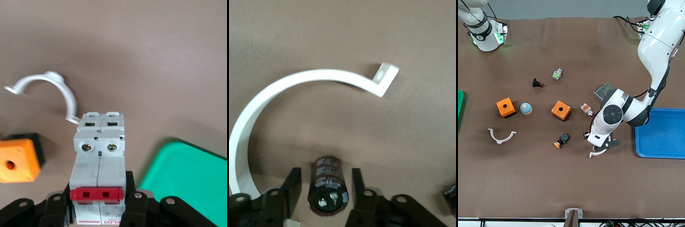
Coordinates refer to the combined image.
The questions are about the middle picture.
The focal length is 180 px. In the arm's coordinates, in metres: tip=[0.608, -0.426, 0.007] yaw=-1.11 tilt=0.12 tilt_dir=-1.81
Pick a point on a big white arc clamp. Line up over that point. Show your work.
Big white arc clamp: at (255, 109)
Spot straight below the gripper: (325, 184)
Gap right in the image ≈ -0.049 m
Gap up in the image ≈ 0.072 m
Image right, in the arm's axes = (cos(yaw), sin(yaw)) = (cos(-1.11), sin(-1.11)) = (0.445, -0.896)
Image up, in the arm's axes = (-sin(yaw), cos(yaw)) = (0.896, 0.445)
Move = gap right × image right + gap up × image up = -0.049 × (0.445, -0.896) + 0.072 × (0.896, 0.445) = (0.043, 0.076) m
Target = tip + move = (0.608, -0.426) + (0.043, 0.076) = (0.651, -0.350) m
Length of the move = √(0.043² + 0.076²) = 0.087 m
Lined up before moving (within 0.02 m)? 0.087 ≥ 0.02, so no
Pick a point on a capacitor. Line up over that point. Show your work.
Capacitor: at (329, 184)
Spot straight below the gripper: (325, 184)
Gap right in the image ≈ 0.001 m
Gap up in the image ≈ 0.021 m
Image right, in the arm's axes = (cos(yaw), sin(yaw)) = (cos(-1.11), sin(-1.11)) = (0.445, -0.896)
Image up, in the arm's axes = (-sin(yaw), cos(yaw)) = (0.896, 0.445)
Move = gap right × image right + gap up × image up = 0.001 × (0.445, -0.896) + 0.021 × (0.896, 0.445) = (0.019, 0.008) m
Target = tip + move = (0.608, -0.426) + (0.019, 0.008) = (0.627, -0.418) m
Length of the move = √(0.019² + 0.008²) = 0.021 m
Lined up before moving (within 0.02 m)? 0.021 ≥ 0.02, so no
